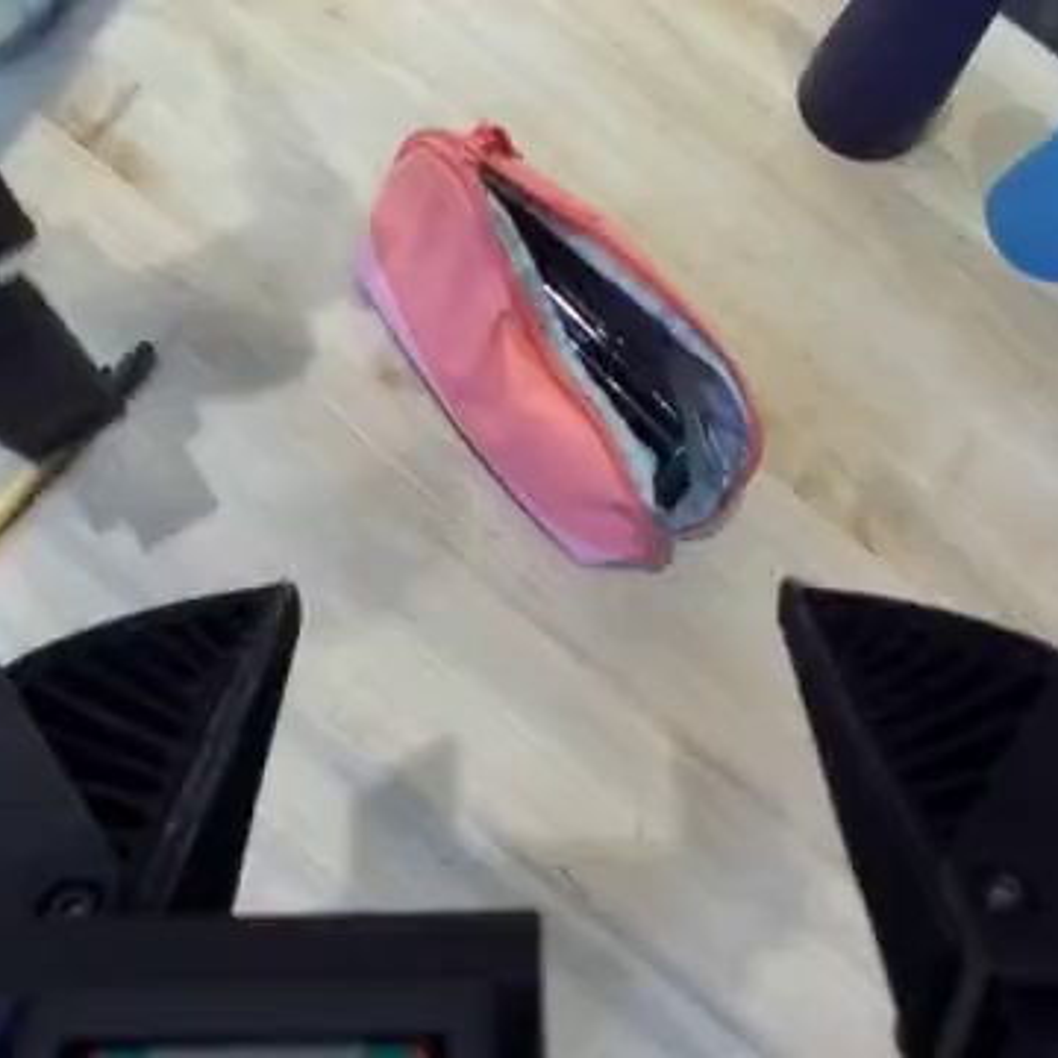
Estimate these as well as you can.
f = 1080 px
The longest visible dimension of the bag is 22.5cm.
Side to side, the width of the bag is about 11.9cm.
